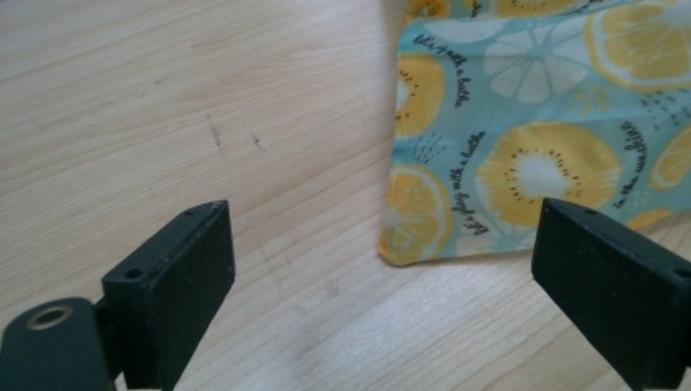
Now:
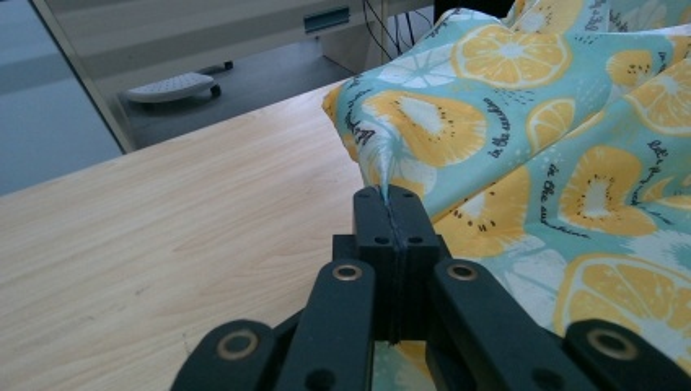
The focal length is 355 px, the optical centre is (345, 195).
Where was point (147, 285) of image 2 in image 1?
[166, 76]
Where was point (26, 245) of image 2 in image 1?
[35, 42]
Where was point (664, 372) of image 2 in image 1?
on the gripper
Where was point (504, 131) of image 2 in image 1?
out of view
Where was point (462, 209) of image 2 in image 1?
out of view
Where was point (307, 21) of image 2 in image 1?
out of view
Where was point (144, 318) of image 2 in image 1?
[165, 103]
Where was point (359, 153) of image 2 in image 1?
out of view
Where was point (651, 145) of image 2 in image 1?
out of view
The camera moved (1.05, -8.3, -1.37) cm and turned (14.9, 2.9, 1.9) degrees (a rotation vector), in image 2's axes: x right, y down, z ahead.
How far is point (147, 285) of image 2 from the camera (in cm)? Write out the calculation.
Match in image 1: (166, 76)
Lens distortion: small
With the camera's turn undone = (166, 76) rotated by (-14.9, -2.9, -1.9) degrees = (150, 177)
Disparity in y = 177 − 285 = -108 px
Pixels from centre = 177 − 195 = -18 px
Depth = (focal length × move down − pixels from centre × move ahead) ÷ disparity = (355 × (-8.3) − (-18) × (-1.37)) ÷ (-108) = (-2946.5 − 24.66) ÷ (-108) = -2971.16 ÷ (-108) = 27.5 cm
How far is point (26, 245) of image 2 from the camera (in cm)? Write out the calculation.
Match in image 1: (35, 42)
Lens distortion: small
With the camera's turn undone = (35, 42) rotated by (-14.9, -2.9, -1.9) degrees = (22, 148)
Disparity in y = 148 − 245 = -97 px
Pixels from centre = 148 − 195 = -47 px
Depth = (focal length × move down − pixels from centre × move ahead) ÷ disparity = (355 × (-8.3) − (-47) × (-1.37)) ÷ (-97) = (-2946.5 − 64.39) ÷ (-97) = -3010.89 ÷ (-97) = 31.0 cm
